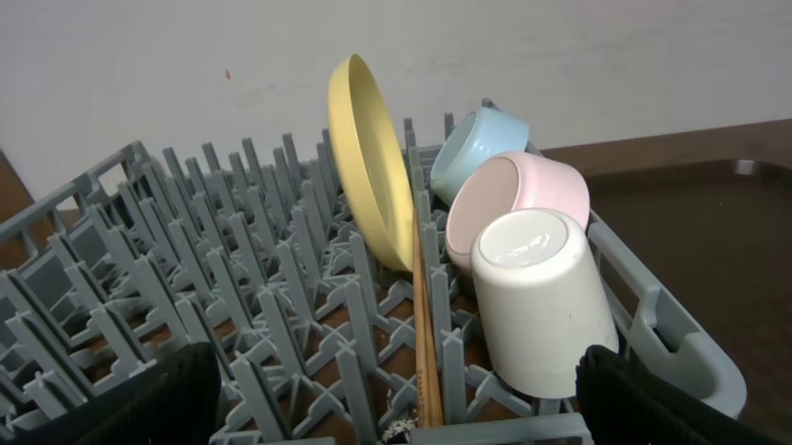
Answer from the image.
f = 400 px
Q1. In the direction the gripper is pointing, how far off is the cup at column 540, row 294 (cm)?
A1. 8.1 cm.

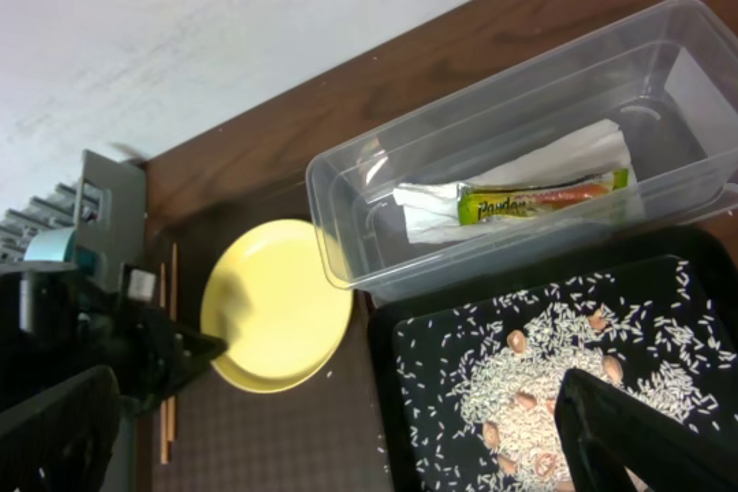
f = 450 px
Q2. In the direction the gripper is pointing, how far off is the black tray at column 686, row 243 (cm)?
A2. 23.6 cm.

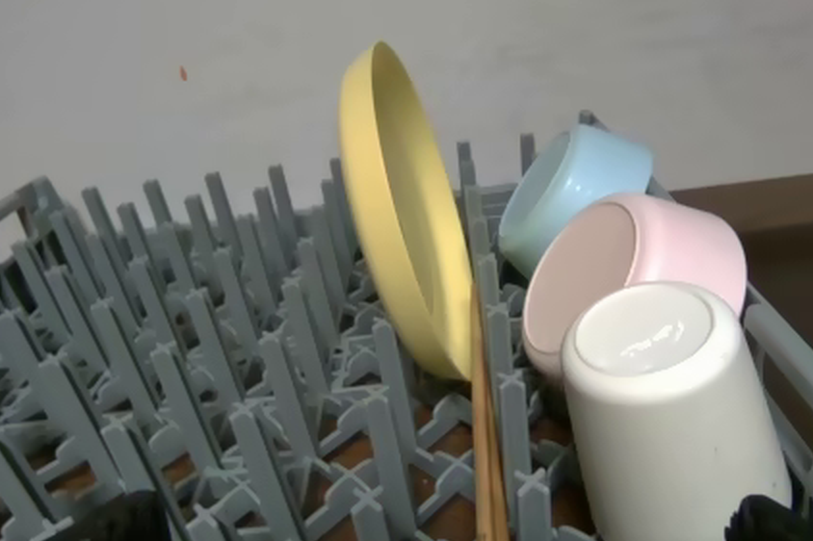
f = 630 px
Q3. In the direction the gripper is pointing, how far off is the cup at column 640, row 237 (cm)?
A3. 18.7 cm.

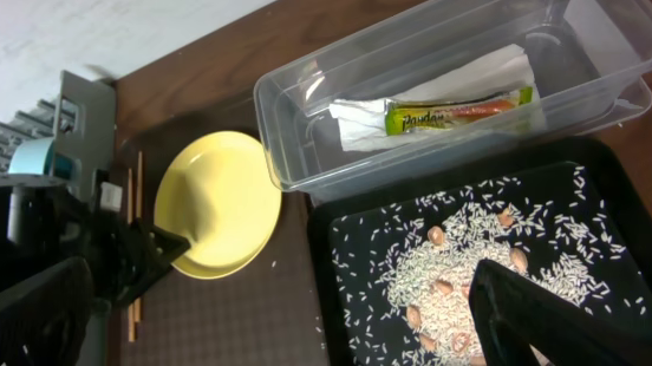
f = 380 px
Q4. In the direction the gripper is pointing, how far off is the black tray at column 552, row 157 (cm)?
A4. 24.7 cm.

